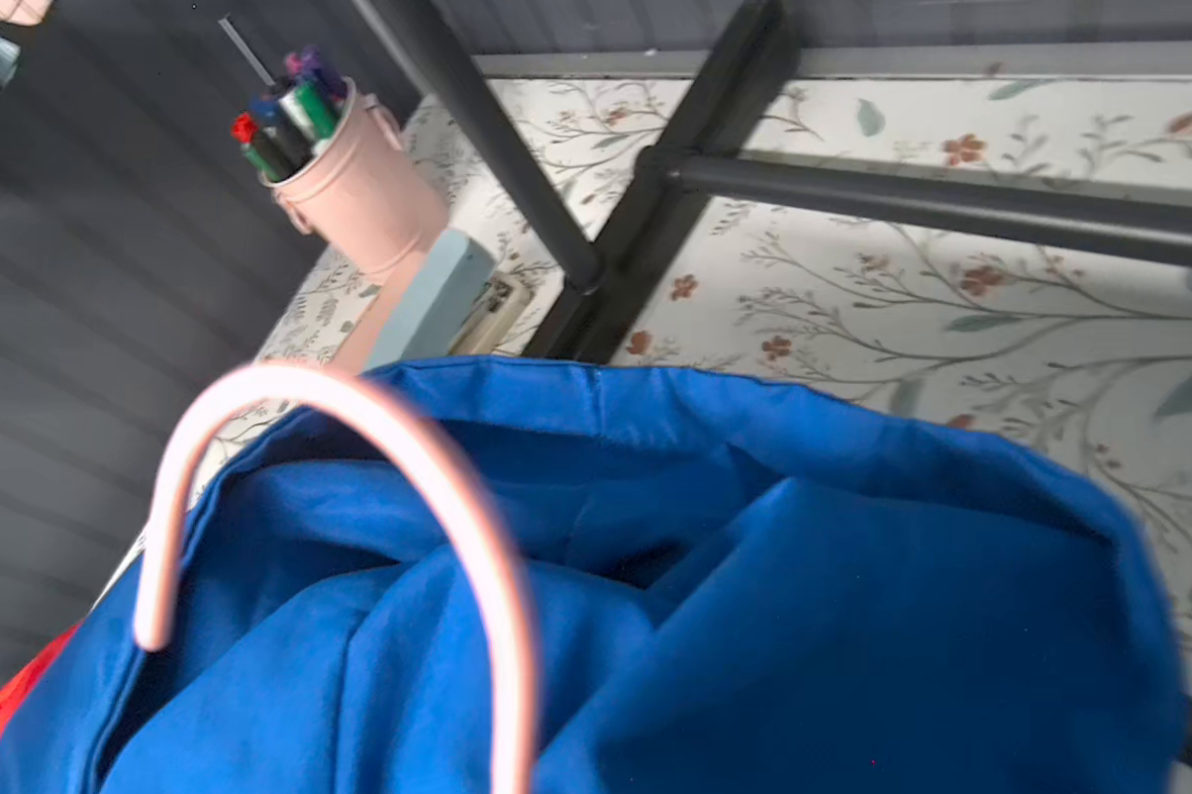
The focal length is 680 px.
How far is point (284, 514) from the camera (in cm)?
15.0
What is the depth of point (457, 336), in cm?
45.8
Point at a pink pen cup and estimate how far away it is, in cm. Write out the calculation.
Position in the image: (360, 195)
Edges: (329, 242), (403, 142)
Apparent size = sqrt((403 - 329)^2 + (242 - 142)^2) = 124 px
Real size ≈ 8.9 cm
Depth = focal length * real size / apparent size = 680 * 8.9 / 124 = 48.8 cm
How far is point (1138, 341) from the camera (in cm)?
26.7
